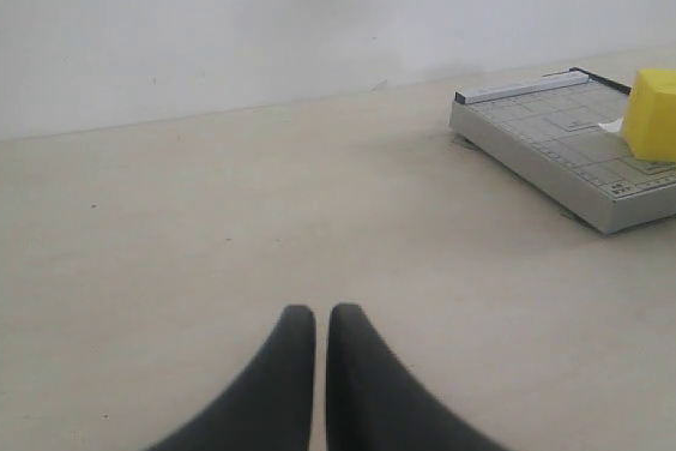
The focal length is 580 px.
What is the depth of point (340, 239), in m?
0.466
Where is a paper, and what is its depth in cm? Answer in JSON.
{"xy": [613, 127], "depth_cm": 55.0}
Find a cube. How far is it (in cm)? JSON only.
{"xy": [669, 118], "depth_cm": 47.5}
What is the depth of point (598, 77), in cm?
65.2
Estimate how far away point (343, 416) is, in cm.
8.9
